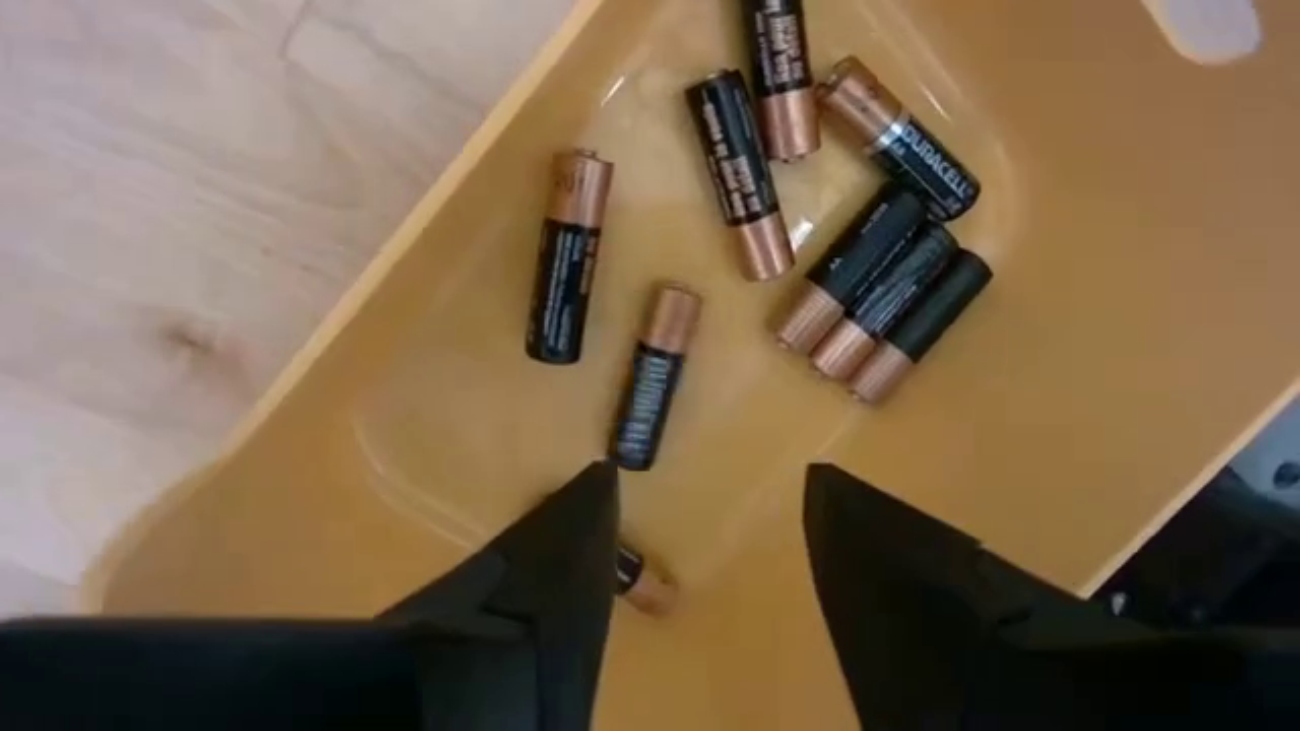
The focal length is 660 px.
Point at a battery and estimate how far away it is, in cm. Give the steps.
Pixel: (579, 171)
Edges: (550, 363), (586, 151)
Span in the image = √((586 − 550)² + (363 − 151)²) = 215 px
Actual span ≈ 4.9 cm
Depth = focal length × actual span ÷ span in the image = 660 × 4.9 ÷ 215 = 15.0 cm
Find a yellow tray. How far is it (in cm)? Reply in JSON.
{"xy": [1112, 368], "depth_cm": 14.2}
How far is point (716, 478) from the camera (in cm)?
18.7
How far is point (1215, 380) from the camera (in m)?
0.126
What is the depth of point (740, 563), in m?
0.191
